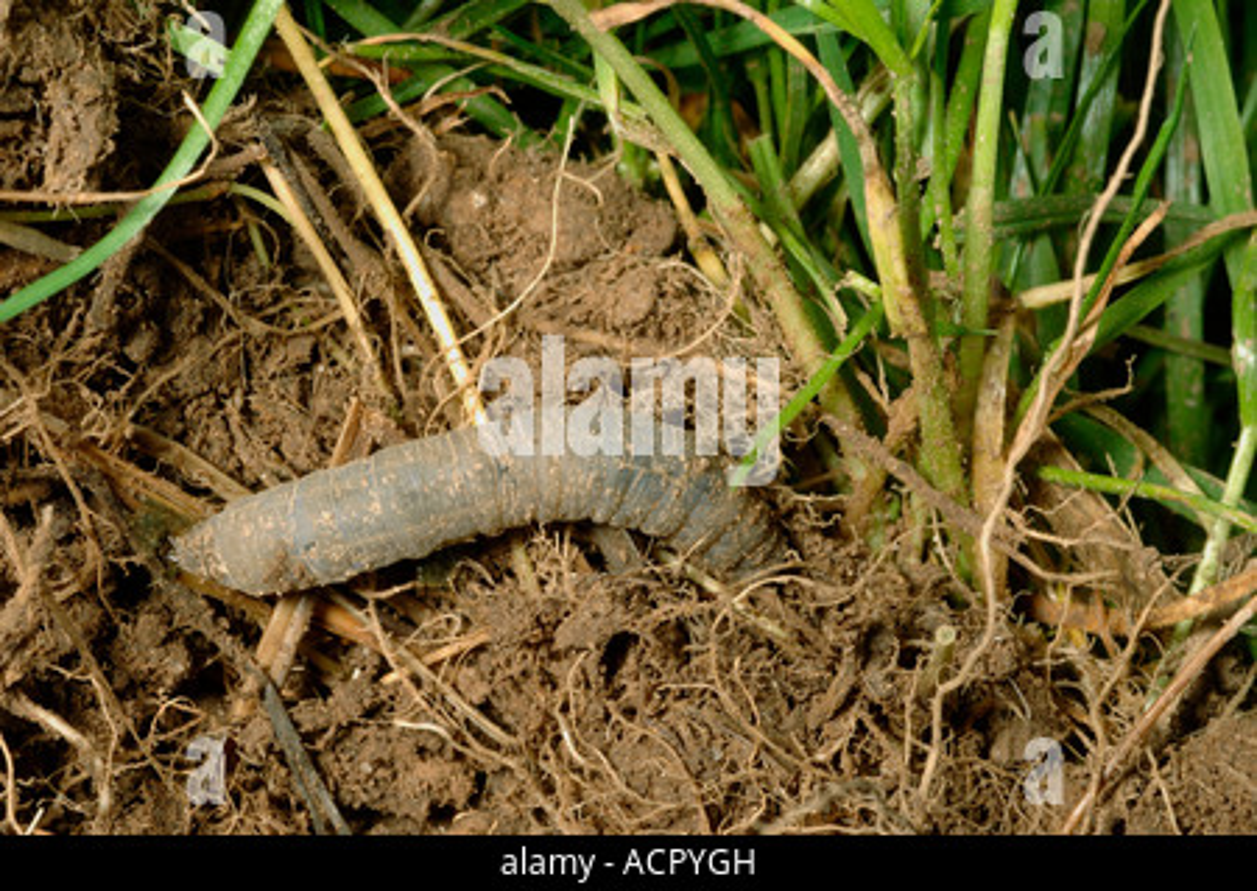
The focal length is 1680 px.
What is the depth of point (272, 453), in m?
0.092
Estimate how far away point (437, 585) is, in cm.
9.1
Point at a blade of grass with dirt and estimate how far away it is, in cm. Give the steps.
Position in the image: (808, 389)
Opposite edges: (730, 484), (884, 305)
Apparent size = sqrt((884 - 730)^2 + (484 - 305)^2) = 236 px
Real size ≈ 1.2 cm
Distance from the camera = focal length * real size / apparent size = 1680 * 1.2 / 236 = 8.5 cm
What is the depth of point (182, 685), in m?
0.090
